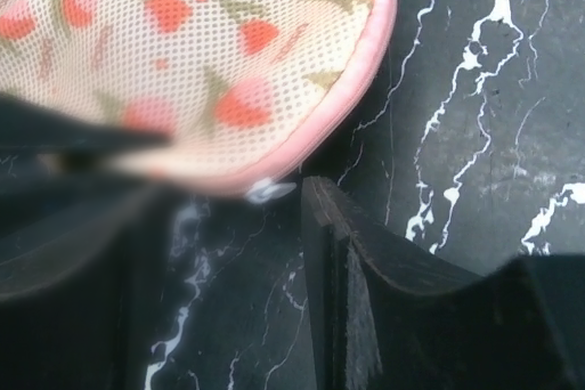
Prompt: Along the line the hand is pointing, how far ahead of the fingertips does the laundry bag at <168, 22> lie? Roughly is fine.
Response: I'd say 90 millimeters.

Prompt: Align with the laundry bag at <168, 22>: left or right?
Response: Easy: left.

